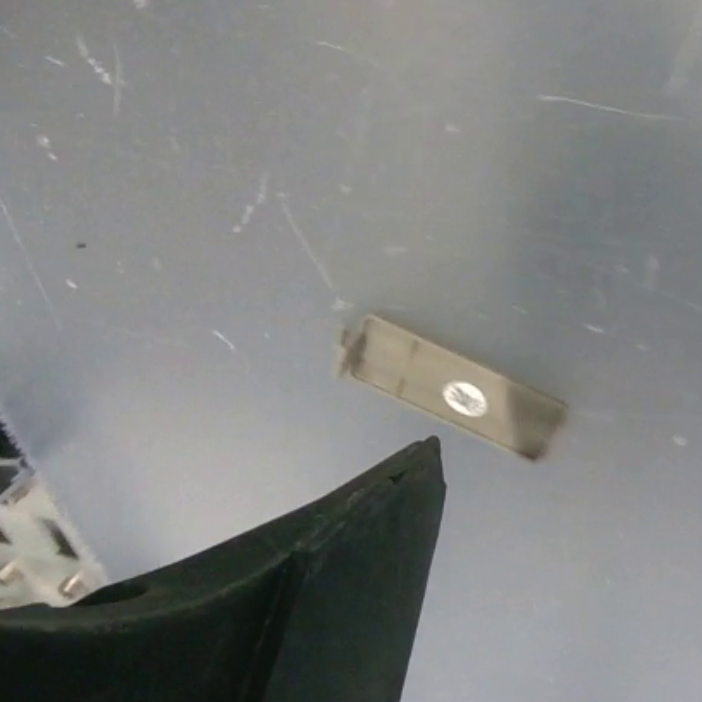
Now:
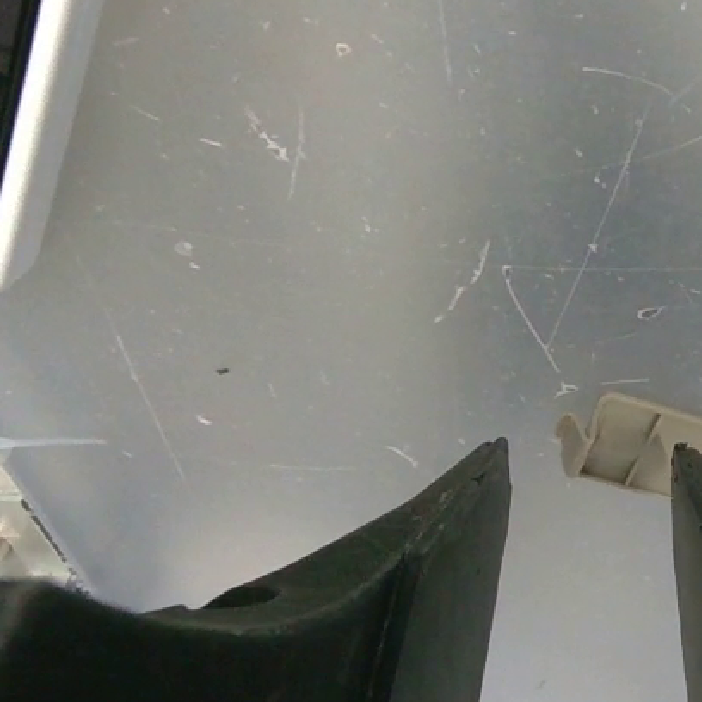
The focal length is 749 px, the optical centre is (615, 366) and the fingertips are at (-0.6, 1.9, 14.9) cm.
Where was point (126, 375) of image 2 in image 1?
[11, 238]
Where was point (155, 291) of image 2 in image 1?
[26, 173]
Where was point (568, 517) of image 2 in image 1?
[356, 416]
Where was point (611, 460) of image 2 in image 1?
[384, 374]
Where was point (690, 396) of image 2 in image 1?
[438, 328]
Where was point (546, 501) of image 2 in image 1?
[337, 399]
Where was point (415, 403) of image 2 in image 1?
[227, 297]
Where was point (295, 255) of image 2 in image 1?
[124, 160]
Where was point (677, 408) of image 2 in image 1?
[429, 338]
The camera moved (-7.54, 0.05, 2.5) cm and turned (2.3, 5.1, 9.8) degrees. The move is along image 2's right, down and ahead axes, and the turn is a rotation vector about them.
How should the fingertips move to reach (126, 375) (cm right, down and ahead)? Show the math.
Match in image 1: (11, 238)
Lens distortion: small
Corrected for the turn = (11, 238) rotated by (-2.3, -5.1, -9.8) degrees = (-117, 378)
Disparity in x = -117 − 126 = -243 px
Pixels from centre = -117 − 615 = -732 px
Depth = (focal length × move right − pixels from centre × move ahead) / disparity = (749 × (-7.54) − (-732) × 2.5) / (-243) = (-5647.46 − (-1830)) / (-243) = -3817.46 / (-243) = 15.7 cm
Right of the camera ≈ -10.4 cm
Down from the camera ≈ 0.2 cm
Offset = (right, down, depth) − fingertips = (-10.4, 0.2, 15.7) − (-0.6, 1.9, 14.9) = (-9.8, -1.7, 0.8) cm
If I closed now, would that point be between the fingertips? no
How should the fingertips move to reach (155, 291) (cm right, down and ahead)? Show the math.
Match in image 1: (26, 173)
Lens distortion: small
Corrected for the turn = (26, 173) rotated by (-2.3, -5.1, -9.8) degrees = (-110, 306)
Disparity in x = -110 − 155 = -265 px
Pixels from centre = -110 − 615 = -725 px
Depth = (focal length × move right − pixels from centre × move ahead) / disparity = (749 × (-7.54) − (-725) × 2.5) / (-265) = (-5647.46 − (-1812.5)) / (-265) = -3834.96 / (-265) = 14.5 cm
Right of the camera = (x − centre x) × depth / focal length = (155 − 615) × 14.5 / 749 = -8.9 cm
Down from the camera = (y − centre y) × depth / focal length = (291 − 366) × 14.5 / 749 = -1.5 cm
Offset = (right, down, depth) − fingertips = (-8.9, -1.5, 14.5) − (-0.6, 1.9, 14.9) = (-8.3, -3.4, -0.4) cm
If I closed now, would that point be between the fingertips? no
